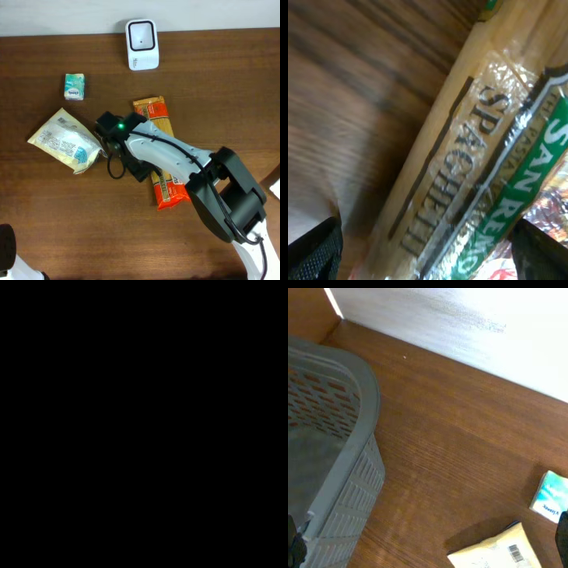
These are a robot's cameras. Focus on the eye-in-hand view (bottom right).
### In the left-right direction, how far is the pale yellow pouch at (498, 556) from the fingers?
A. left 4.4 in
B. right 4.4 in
B

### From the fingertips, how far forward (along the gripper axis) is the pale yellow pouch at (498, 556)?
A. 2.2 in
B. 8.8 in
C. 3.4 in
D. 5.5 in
B

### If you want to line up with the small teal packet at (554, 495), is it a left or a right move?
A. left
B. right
B

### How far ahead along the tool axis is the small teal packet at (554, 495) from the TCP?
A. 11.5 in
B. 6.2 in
A

